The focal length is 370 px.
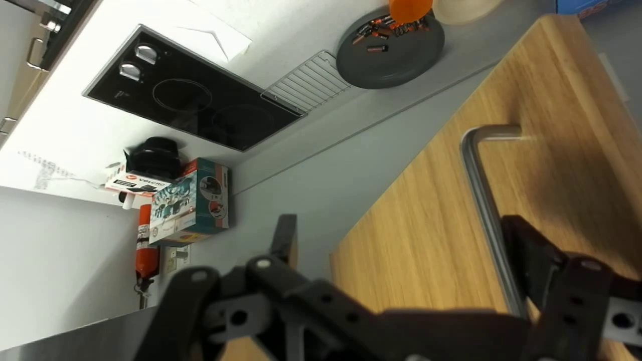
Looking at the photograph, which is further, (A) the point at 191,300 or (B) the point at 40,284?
(B) the point at 40,284

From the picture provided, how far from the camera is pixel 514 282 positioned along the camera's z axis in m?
0.14

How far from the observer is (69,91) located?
891 mm

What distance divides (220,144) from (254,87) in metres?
0.30

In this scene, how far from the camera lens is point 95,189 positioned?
137.3 centimetres

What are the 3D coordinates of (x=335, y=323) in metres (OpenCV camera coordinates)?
(0.003, 0.032, 0.083)

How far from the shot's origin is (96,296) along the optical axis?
1.39 m

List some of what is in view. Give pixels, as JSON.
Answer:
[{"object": "bent metal handle", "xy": [482, 196]}]

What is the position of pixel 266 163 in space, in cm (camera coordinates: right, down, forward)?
(-19.0, -5.9, 125.3)

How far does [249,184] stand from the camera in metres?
1.29

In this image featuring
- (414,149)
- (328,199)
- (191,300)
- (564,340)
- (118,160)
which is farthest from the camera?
(118,160)

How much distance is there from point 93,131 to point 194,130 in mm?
272

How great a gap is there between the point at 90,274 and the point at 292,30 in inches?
48.00

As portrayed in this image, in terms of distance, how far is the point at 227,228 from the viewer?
4.229ft

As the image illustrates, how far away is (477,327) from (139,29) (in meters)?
0.85

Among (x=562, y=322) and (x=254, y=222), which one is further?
(x=254, y=222)

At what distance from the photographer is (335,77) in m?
0.96

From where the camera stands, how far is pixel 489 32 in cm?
84.8
